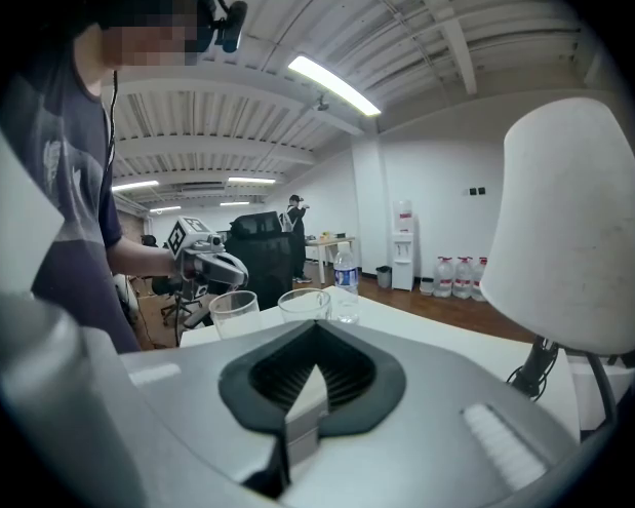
[request] In terms of distance from the camera, by what margin does the spot at (362, 292) exceed the spot at (228, 314)?
[reply] 2.16 m
[request] How far is the spot at (244, 320) away from the spot at (407, 309)?
[reply] 2.00 m
[request] Checking: how far is the spot at (360, 210) from my camera right now?
[reply] 2.74 m
[request] Is the spot at (244, 320) or is the spot at (407, 309) the farther one from the camera?
[reply] the spot at (407, 309)
[request] Farther one, the spot at (360, 281) or the spot at (405, 194)?
[reply] the spot at (360, 281)
[request] Any idea how far the spot at (362, 292) is from the spot at (405, 194)?
[reply] 1.71 m
